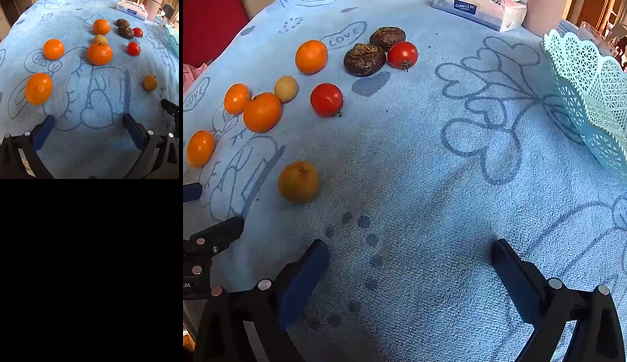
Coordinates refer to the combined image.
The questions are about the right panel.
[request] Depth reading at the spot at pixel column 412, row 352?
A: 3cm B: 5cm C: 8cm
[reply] C
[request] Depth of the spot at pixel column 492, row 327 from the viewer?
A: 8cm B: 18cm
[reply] A
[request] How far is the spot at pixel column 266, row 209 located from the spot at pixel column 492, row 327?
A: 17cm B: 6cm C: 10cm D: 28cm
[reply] A
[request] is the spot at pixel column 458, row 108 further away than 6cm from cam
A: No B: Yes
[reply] B
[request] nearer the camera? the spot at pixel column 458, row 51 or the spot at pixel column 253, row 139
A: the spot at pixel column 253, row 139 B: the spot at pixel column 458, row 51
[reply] A
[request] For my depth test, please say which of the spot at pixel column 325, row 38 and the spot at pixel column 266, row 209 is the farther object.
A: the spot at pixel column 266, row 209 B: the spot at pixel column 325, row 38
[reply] B
